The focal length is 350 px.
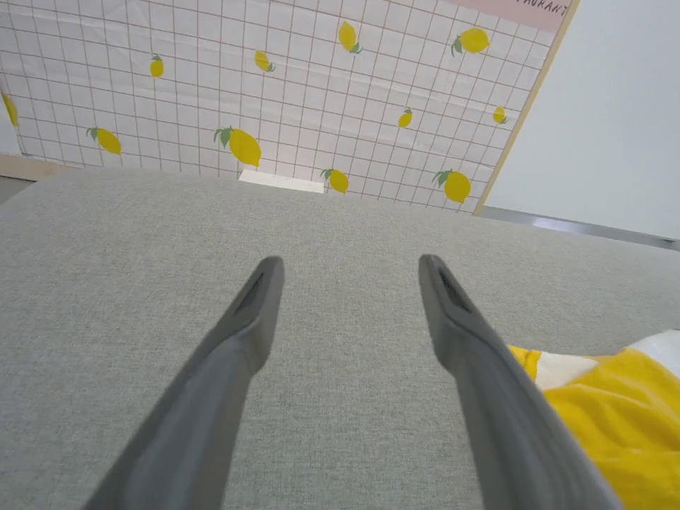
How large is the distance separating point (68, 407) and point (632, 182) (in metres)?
1.587

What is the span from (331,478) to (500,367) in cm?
14.6

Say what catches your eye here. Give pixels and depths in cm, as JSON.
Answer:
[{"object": "lemon-patterned wall", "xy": [254, 93], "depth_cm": 78.9}, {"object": "garment", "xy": [651, 418], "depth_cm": 19.8}]

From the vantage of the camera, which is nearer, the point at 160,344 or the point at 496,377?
the point at 496,377

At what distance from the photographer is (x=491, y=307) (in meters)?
0.300

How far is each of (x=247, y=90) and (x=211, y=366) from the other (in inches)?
33.21

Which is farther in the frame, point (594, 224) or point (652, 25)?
point (594, 224)

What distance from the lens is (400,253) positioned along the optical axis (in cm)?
34.1

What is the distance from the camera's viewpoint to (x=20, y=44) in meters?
0.696

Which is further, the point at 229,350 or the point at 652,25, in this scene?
the point at 652,25

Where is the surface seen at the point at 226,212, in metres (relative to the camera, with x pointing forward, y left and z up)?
(0.348, 0.116, 0.043)

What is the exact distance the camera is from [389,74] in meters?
0.780

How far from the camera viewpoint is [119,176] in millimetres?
383

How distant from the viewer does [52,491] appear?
15.1 centimetres

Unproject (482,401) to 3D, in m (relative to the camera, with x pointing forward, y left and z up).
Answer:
(0.066, -0.027, -0.028)

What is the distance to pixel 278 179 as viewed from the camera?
89.8cm

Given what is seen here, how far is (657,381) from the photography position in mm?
219

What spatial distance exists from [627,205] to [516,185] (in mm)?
469
